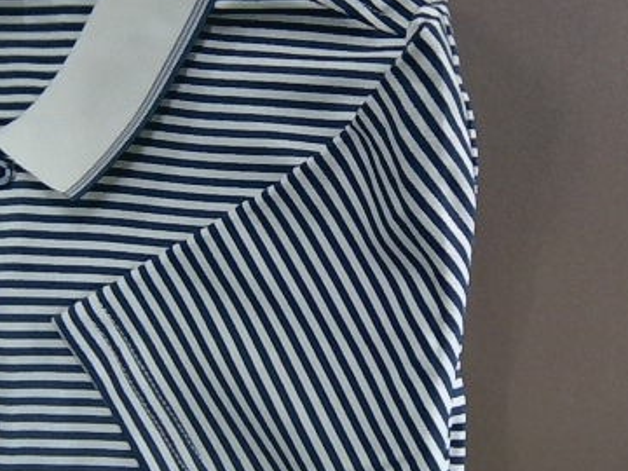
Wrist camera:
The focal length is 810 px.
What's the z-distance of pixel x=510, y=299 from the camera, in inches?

About 11.2 in

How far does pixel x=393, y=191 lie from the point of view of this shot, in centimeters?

About 27.5 cm

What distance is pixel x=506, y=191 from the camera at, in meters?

About 0.291 m

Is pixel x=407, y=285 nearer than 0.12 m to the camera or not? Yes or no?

No

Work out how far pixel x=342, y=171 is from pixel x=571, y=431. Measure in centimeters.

About 12.4 cm

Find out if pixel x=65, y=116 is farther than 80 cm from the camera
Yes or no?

No

